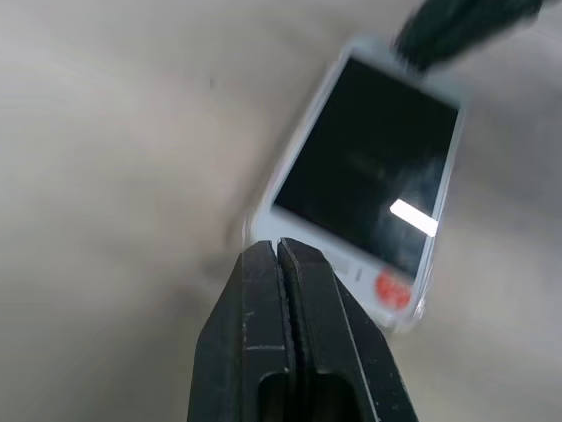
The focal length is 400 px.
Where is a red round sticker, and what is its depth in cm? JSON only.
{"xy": [394, 292], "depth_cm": 11.8}
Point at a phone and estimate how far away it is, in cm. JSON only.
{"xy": [358, 184], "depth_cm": 13.5}
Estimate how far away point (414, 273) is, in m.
0.123
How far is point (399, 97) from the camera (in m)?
0.158
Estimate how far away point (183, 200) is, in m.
0.119
